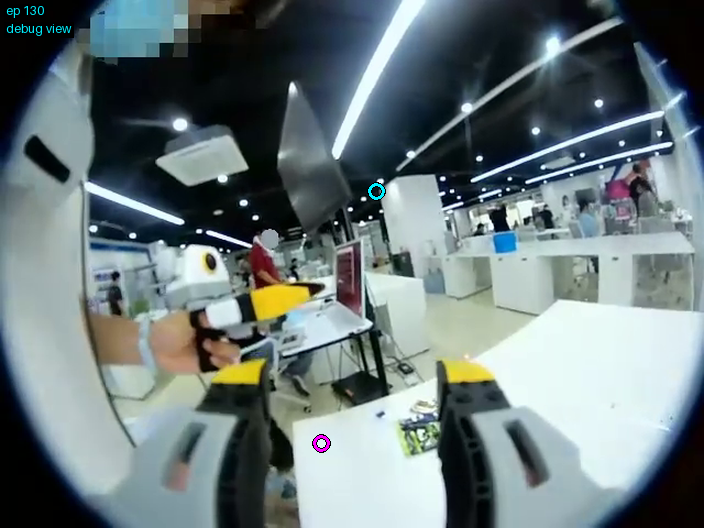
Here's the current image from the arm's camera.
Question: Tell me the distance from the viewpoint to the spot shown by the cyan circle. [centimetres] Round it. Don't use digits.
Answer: five hundred forty-two centimetres

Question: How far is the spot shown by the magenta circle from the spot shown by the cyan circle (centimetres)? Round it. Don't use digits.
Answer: five hundred forty-nine centimetres

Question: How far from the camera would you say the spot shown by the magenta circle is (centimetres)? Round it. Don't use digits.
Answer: thirty-nine centimetres

